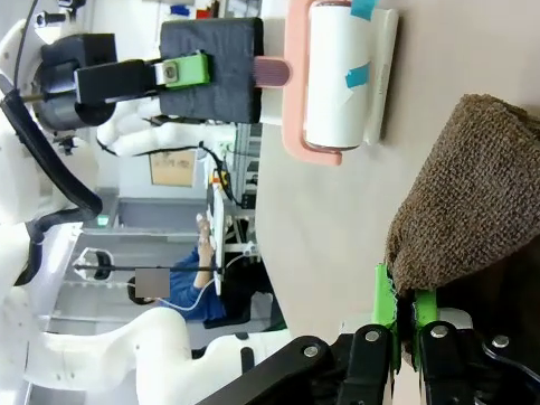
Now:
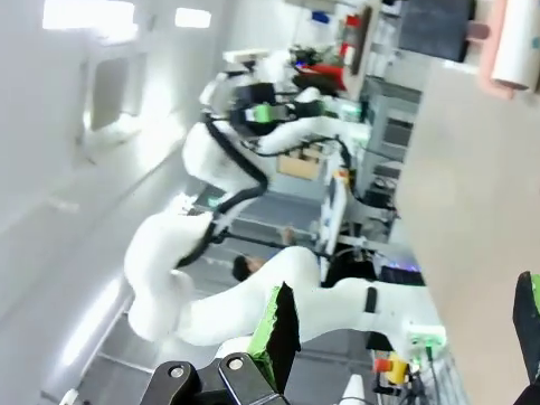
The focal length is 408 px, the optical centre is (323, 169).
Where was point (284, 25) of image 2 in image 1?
[143, 24]
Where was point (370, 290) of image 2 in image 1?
[244, 351]
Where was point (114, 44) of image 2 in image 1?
out of view
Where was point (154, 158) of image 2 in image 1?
hidden
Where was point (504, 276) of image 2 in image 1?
hidden
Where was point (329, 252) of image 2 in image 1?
[218, 264]
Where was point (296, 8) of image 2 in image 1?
[154, 5]
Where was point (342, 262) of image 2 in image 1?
[236, 268]
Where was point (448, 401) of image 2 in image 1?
out of view
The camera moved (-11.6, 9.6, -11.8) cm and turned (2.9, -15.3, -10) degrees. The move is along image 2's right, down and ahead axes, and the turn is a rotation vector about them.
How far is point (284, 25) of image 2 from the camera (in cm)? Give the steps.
In image 1: (143, 24)
Lens distortion: too large to triangulate
Depth by eye ≈ 560.0 cm
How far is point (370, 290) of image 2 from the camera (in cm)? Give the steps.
In image 1: (244, 351)
Lens distortion: too large to triangulate
Depth by eye ≈ 80.9 cm
